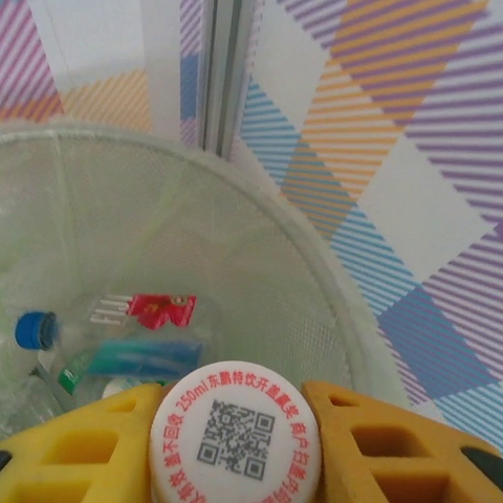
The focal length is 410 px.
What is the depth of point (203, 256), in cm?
26.7
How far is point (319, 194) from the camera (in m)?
0.408
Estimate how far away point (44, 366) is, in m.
0.344
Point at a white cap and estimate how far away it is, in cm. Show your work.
Location: (236, 432)
Edges: (151, 432), (318, 432)
Size in the image = 318 − 151 = 167 px
True size ≈ 2.8 cm
Distance = focal length × true size ÷ size in the image = 410 × 2.8 ÷ 167 = 6.9 cm
